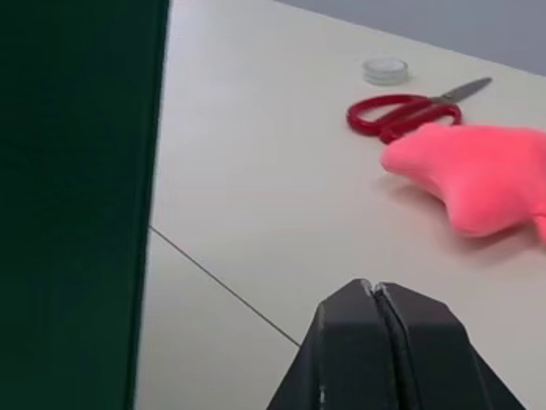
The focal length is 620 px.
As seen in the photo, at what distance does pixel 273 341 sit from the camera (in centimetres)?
27.1

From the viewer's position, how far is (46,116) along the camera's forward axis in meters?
0.09

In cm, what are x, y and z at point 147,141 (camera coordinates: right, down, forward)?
(-1.9, -0.9, 9.5)

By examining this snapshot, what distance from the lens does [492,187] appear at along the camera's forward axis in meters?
0.33

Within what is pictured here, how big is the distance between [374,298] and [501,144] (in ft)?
0.98

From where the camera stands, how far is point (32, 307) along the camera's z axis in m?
0.10

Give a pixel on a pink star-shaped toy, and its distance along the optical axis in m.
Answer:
[481, 182], 0.331 m

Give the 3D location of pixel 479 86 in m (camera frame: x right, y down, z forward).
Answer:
(0.185, -0.105, 0.538)

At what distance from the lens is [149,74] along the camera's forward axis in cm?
9.2

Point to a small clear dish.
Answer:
[384,71]

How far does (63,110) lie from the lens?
0.09 meters

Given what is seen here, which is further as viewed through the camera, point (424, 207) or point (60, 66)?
point (424, 207)

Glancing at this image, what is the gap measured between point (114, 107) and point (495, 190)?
0.906 feet

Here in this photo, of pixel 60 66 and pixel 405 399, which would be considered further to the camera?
pixel 60 66

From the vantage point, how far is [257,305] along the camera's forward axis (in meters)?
0.30

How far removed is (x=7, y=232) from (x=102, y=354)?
28 millimetres

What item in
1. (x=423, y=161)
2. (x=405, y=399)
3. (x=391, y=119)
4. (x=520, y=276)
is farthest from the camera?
(x=391, y=119)

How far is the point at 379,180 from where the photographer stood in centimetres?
40.4

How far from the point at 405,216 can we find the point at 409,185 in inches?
1.50
